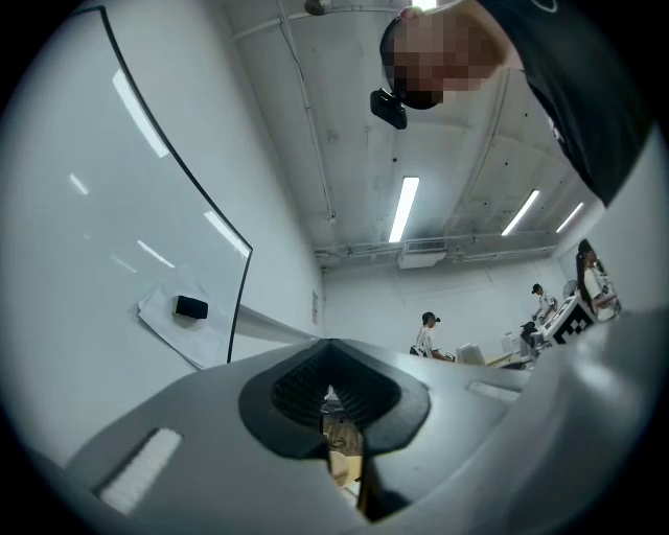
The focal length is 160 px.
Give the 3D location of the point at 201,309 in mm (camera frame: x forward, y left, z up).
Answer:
(395, 412, -137)

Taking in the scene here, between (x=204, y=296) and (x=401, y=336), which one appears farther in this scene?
(x=401, y=336)

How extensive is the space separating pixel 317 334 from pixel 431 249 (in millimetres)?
2873

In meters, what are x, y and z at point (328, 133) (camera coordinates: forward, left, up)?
(1.611, 0.066, 1.643)

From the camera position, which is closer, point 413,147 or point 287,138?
point 287,138

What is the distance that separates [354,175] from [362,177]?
12.0 centimetres

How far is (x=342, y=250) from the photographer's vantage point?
10.445 ft

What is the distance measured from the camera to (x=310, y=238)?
9.676ft

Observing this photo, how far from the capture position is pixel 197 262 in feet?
1.412

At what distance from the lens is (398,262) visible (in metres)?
3.569

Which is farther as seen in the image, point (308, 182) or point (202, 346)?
point (308, 182)

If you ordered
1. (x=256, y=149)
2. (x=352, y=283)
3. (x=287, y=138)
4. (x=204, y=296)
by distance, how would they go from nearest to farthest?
(x=204, y=296), (x=256, y=149), (x=287, y=138), (x=352, y=283)

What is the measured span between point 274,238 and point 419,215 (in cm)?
282.2

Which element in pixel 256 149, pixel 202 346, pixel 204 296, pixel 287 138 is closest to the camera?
pixel 202 346

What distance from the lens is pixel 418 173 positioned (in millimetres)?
2163

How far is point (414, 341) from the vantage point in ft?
9.437

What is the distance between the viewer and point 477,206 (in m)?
2.630

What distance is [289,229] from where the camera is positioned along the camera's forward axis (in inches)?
74.07

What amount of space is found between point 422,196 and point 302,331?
9.793ft

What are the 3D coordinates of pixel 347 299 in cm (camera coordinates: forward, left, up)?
(349.5, -30.3, -75.9)

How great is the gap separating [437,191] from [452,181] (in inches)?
13.04

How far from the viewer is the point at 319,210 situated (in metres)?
2.439

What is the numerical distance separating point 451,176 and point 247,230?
3.153 meters
